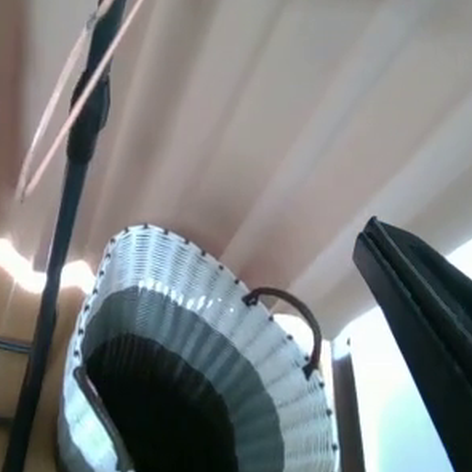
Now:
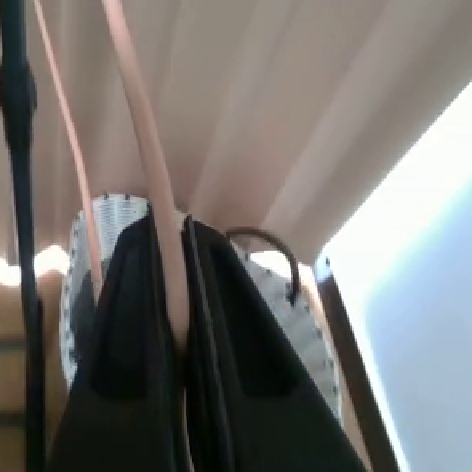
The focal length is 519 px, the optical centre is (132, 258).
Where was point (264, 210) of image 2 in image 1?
[293, 277]
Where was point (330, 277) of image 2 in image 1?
[347, 359]
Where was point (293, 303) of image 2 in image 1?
[308, 376]
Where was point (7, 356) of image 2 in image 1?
[10, 357]
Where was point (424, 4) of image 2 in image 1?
out of view
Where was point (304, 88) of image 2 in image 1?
[363, 169]
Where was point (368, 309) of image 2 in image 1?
[378, 400]
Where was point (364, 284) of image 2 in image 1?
[378, 373]
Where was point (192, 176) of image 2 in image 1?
[232, 228]
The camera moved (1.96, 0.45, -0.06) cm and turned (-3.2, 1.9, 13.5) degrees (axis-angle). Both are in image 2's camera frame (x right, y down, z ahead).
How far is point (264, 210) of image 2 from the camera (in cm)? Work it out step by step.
Match in image 1: (293, 277)
Lens distortion: small
Without the rotation = (293, 277) rotated by (3.2, -1.9, -13.5) degrees = (271, 212)
Disparity in x = 271 - 264 = 7 px, too small to triangulate
Estimated depth ≈ 116.4 cm
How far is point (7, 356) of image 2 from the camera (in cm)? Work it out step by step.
Match in image 1: (10, 357)
Lens distortion: small
Without the rotation = (10, 357) rotated by (3.2, -1.9, -13.5) degrees = (16, 356)
Disparity in x = 16 - 7 = 9 px, too small to triangulate
Estimated depth ≈ 107.3 cm
